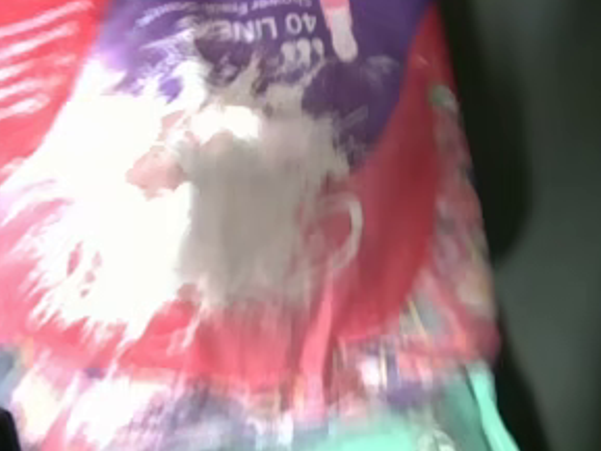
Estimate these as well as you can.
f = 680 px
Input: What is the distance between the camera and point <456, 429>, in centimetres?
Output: 17.7 cm
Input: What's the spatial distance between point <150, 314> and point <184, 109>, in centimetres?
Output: 4.4 cm
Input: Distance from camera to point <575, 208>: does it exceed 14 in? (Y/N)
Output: N
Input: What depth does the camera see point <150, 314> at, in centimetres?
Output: 14.6 cm
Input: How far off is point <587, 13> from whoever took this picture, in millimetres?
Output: 195 mm
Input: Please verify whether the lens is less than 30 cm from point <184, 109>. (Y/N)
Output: Y
